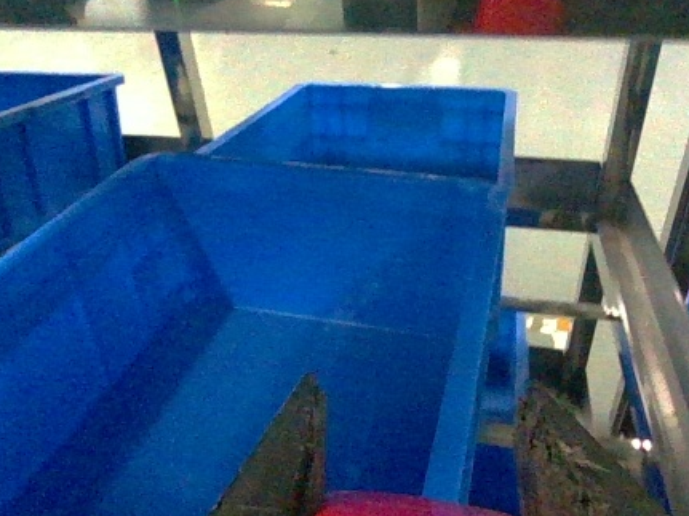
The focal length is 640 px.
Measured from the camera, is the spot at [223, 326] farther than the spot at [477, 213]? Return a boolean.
True
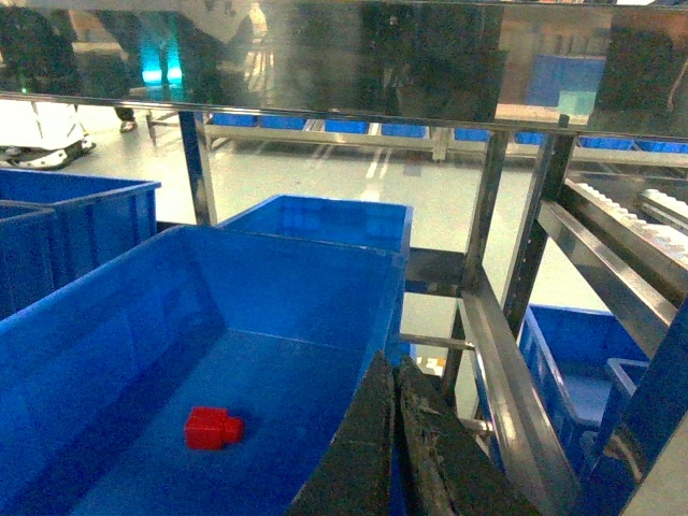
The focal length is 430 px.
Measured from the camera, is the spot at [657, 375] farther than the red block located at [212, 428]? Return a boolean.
False
